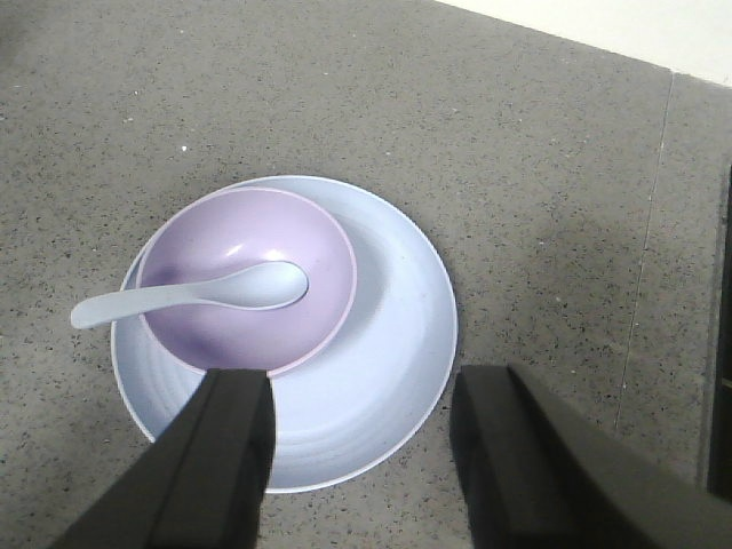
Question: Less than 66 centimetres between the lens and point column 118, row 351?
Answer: Yes

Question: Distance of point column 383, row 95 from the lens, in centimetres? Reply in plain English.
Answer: The distance from the camera to point column 383, row 95 is 51.8 centimetres.

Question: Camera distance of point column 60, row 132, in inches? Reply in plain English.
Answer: The camera is separated from point column 60, row 132 by 18.6 inches.

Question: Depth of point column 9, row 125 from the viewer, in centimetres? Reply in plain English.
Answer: Seen from the camera, point column 9, row 125 lies at a depth of 47.3 centimetres.

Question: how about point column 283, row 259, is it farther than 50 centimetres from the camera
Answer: No

